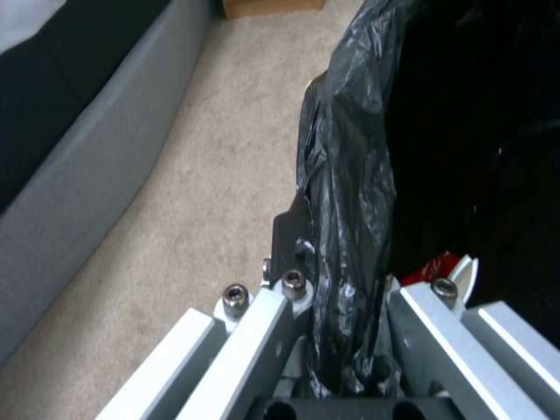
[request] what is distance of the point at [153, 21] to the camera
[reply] About 73.1 centimetres
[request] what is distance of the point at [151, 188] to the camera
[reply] About 68.3 centimetres
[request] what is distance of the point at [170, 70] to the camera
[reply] About 79.2 centimetres
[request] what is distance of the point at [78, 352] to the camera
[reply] About 49.8 centimetres
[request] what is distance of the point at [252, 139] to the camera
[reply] About 69.8 centimetres
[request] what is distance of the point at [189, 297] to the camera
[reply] About 50.7 centimetres
